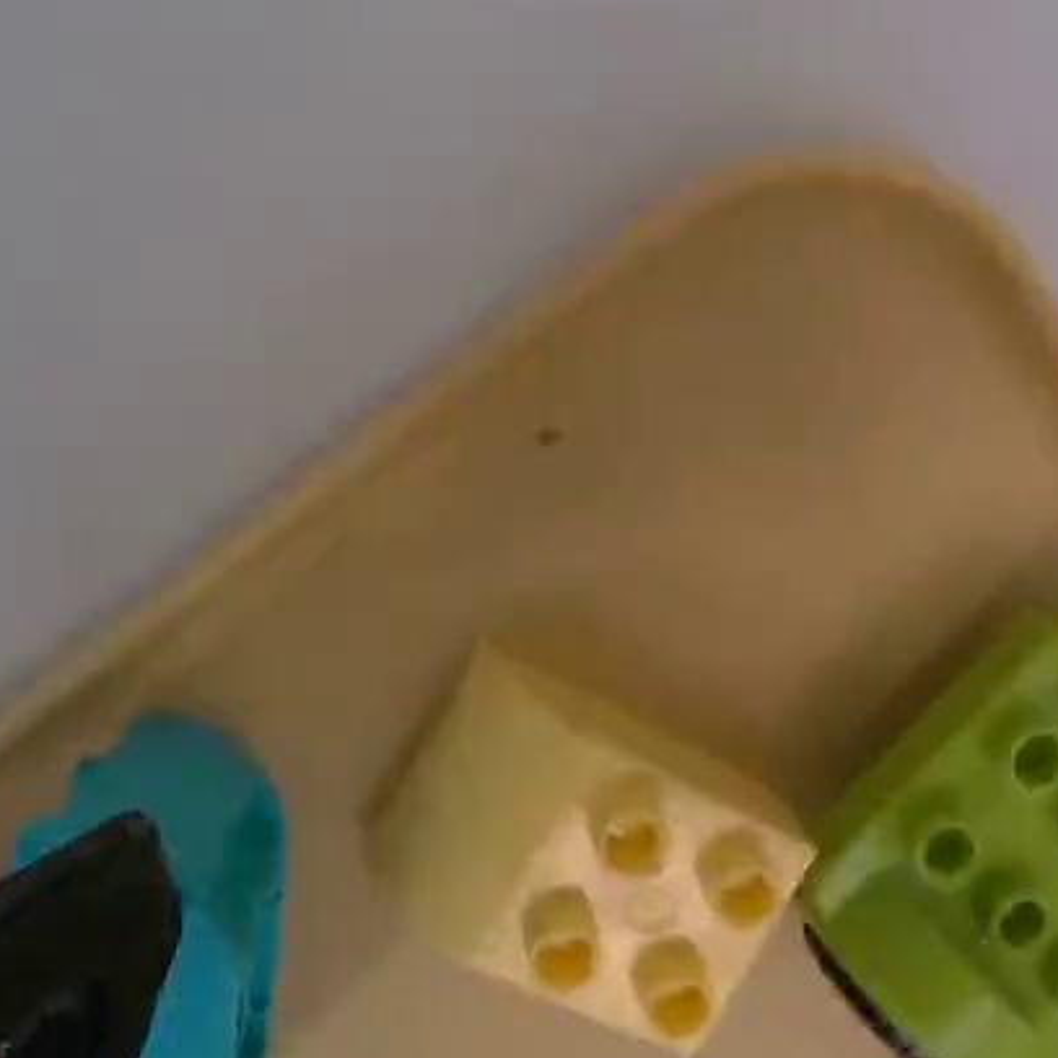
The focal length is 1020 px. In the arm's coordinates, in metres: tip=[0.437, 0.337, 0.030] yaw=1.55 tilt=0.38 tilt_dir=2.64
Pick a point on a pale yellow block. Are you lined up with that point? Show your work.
Pale yellow block: at (589, 851)
Going straight down, the gripper lands at: (619, 748)
Gap right in the picture ≈ -0.004 m
Gap up in the picture ≈ -0.012 m
Picture right, in the arm's axes = (cos(yaw), sin(yaw)) = (cos(1.55), sin(1.55)) = (0.021, 1.000)
Picture up, in the arm's axes = (-sin(yaw), cos(yaw)) = (-1.000, 0.021)
Move = gap right × picture right + gap up × picture up = -0.004 × (0.021, 1.000) + (-0.012) × (-1.000, 0.021) = (0.012, -0.004) m
New position = tip + move = (0.437, 0.337) + (0.012, -0.004) = (0.449, 0.333) m
Distance to move = √(0.012² + (-0.004)²) = 0.013 m
Lined up (within 0.02 m)? 0.013 < 0.02, so yes
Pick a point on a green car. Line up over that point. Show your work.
Green car: at (1028, 838)
Going straight down, the gripper lands at: (619, 748)
Gap right in the picture ≈ 0.054 m
Gap up in the picture ≈ -0.016 m
Picture right, in the arm's axes = (cos(yaw), sin(yaw)) = (cos(1.55), sin(1.55)) = (0.021, 1.000)
Picture up, in the arm's axes = (-sin(yaw), cos(yaw)) = (-1.000, 0.021)
Move = gap right × picture right + gap up × picture up = 0.054 × (0.021, 1.000) + (-0.016) × (-1.000, 0.021) = (0.017, 0.054) m
New position = tip + move = (0.437, 0.337) + (0.017, 0.054) = (0.454, 0.391) m
Distance to move = √(0.017² + 0.054²) = 0.057 m
Lined up before the move (within 0.02 m)? 0.057 ≥ 0.02, so no
